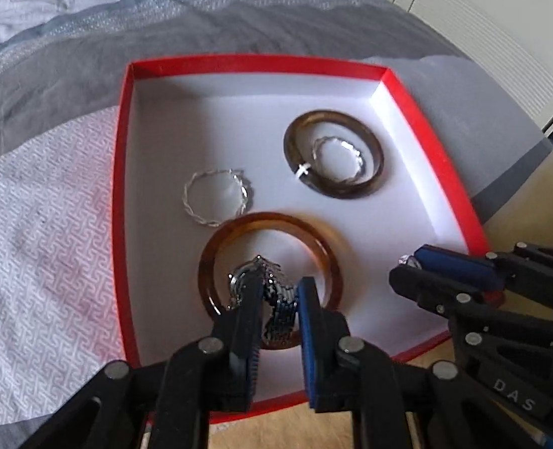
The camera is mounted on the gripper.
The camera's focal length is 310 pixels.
Input: Which would the camera see as farther away: the surface at (104,77) or the red-rimmed white tray at (125,168)?
a) the surface at (104,77) b) the red-rimmed white tray at (125,168)
Output: a) the surface at (104,77)
Input: Can you tell how far the surface at (28,307) is from the camera?
a) 0.126m b) 0.063m
Output: a) 0.126m
Input: Which is farther from the spot the photo was taken from, the surface at (107,109) or the surface at (320,423)?
a) the surface at (320,423) b) the surface at (107,109)
Output: b) the surface at (107,109)
Input: Find the distance between the surface at (489,260) and the camera.
a) 0.140m b) 0.205m
Output: a) 0.140m
Input: What is the distance between the red-rimmed white tray at (125,168) and the surface at (107,109), measured point to point?
a) 0.087m b) 0.257m c) 0.149m d) 0.441m
Output: a) 0.087m
Input: How far from the camera would you say the surface at (310,433) is?
a) 0.130m b) 0.224m
Output: a) 0.130m
Input: Estimate the true distance between the surface at (320,423) and the surface at (489,260).
a) 0.125m b) 0.060m c) 0.259m
Output: a) 0.125m
Input: What distance is the surface at (31,204) from the camera at?
a) 0.235m b) 0.151m
Output: b) 0.151m
